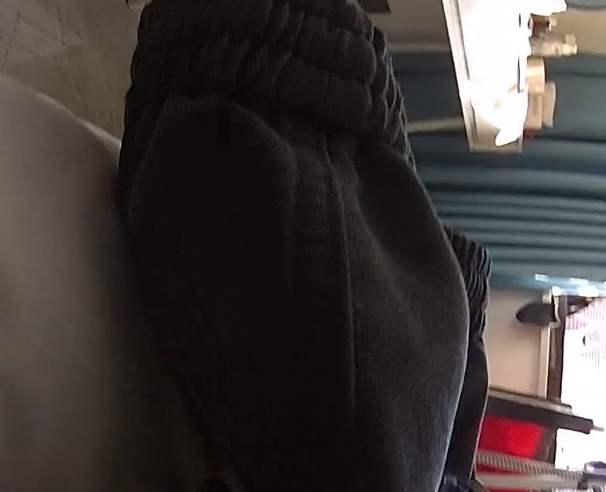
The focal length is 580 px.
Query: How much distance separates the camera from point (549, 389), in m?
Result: Depth: 1.711 m.
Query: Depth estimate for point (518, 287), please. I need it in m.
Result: I'd estimate 1.734 m.
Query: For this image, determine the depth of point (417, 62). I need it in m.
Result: Its depth is about 1.835 m.
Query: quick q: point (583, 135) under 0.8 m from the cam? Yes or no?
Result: no
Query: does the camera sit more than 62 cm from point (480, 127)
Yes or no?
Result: yes
